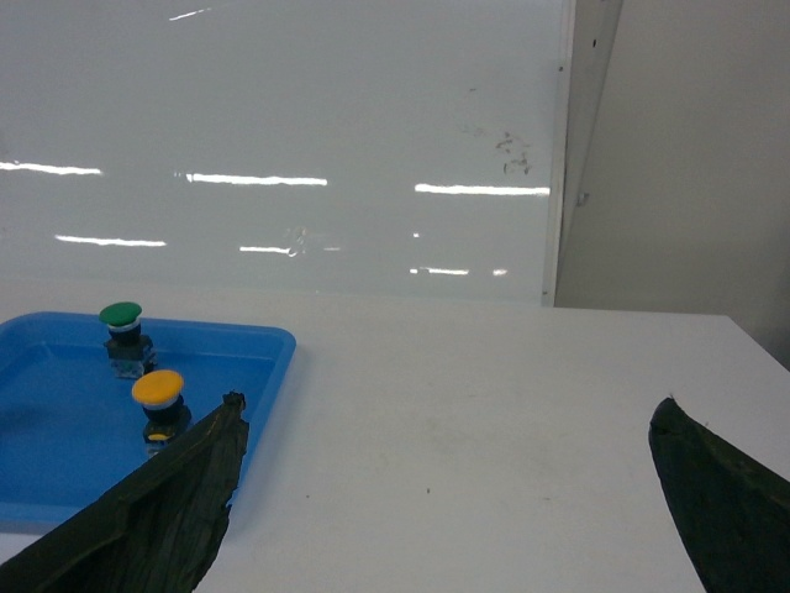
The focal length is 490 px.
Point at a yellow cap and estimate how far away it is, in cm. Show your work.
Pixel: (154, 388)
Endpoints: (132, 387), (182, 387)
Apparent span = 182 - 132 = 50 px
Actual span ≈ 3.9 cm
Distance = focal length × actual span / apparent span = 490 × 3.9 / 50 = 38.2 cm
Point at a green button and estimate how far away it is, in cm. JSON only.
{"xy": [121, 314], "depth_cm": 48.3}
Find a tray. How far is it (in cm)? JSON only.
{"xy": [72, 423], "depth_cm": 45.7}
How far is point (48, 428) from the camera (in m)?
0.45
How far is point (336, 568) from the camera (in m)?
0.35
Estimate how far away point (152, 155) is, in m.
0.69
